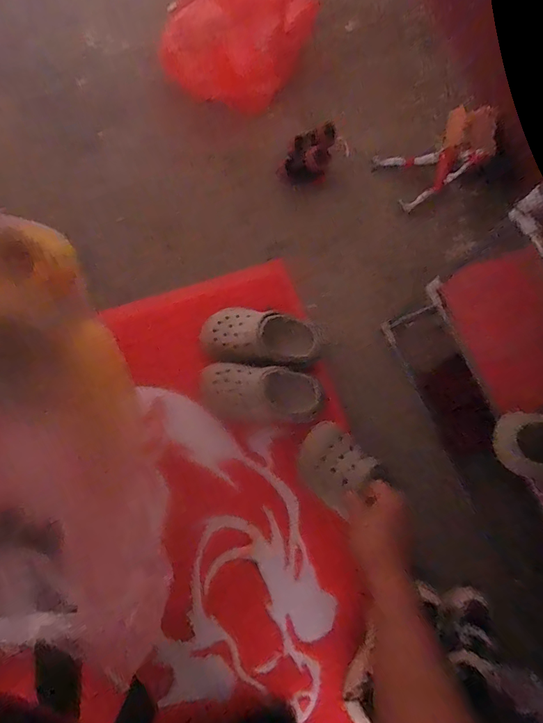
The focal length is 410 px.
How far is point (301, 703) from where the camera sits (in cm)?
55.1

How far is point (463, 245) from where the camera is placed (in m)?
0.754

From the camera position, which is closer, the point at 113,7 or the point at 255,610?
the point at 255,610

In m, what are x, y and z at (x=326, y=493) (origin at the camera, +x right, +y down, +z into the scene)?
(0.070, 0.169, 0.529)

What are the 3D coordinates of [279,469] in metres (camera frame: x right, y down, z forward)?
(0.012, 0.161, 0.617)

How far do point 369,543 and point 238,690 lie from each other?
265 mm

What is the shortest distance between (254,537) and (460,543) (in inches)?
11.35

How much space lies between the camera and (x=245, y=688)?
56.4 cm

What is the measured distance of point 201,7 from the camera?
2.237 ft

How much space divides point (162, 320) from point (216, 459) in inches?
9.52

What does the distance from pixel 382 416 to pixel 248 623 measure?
356 millimetres

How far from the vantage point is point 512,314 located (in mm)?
521

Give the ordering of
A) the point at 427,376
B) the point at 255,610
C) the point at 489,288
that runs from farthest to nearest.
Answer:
1. the point at 427,376
2. the point at 255,610
3. the point at 489,288

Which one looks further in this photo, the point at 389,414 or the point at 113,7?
the point at 113,7

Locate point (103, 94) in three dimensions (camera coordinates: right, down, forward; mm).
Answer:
(-346, -550, 852)

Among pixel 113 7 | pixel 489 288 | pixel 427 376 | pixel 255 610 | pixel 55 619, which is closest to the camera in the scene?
pixel 55 619

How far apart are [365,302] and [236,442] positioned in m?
0.322

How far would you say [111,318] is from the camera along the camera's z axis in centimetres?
66.6

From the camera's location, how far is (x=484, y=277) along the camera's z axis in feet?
1.716

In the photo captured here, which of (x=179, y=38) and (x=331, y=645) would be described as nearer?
(x=331, y=645)

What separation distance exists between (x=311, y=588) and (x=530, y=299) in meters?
0.489

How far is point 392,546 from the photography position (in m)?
0.600

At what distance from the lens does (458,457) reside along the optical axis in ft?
1.948
